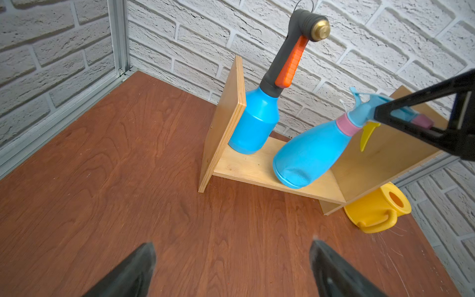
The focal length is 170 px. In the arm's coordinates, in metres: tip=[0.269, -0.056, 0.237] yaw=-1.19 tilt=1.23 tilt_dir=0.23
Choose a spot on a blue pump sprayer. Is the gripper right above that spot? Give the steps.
Blue pump sprayer: at (307, 156)
Where the gripper would land: (177, 289)
Error right in the image ≈ 0.150 m
Error up in the image ≈ 0.150 m
Image right, in the arm's axes = (cos(yaw), sin(yaw)) = (cos(-1.19), sin(-1.19)) = (0.372, -0.928)
Image up, in the arm's axes = (-sin(yaw), cos(yaw)) = (0.928, 0.372)
Move = error right × image right + error up × image up = 0.150 × (0.372, -0.928) + 0.150 × (0.928, 0.372) = (0.195, -0.083) m
New position = tip + move = (0.269, -0.056) + (0.195, -0.083) = (0.464, -0.139) m
Distance to move = √(0.195² + (-0.083)²) = 0.212 m
Lined up (within 0.02 m)? 0.212 ≥ 0.02, so no
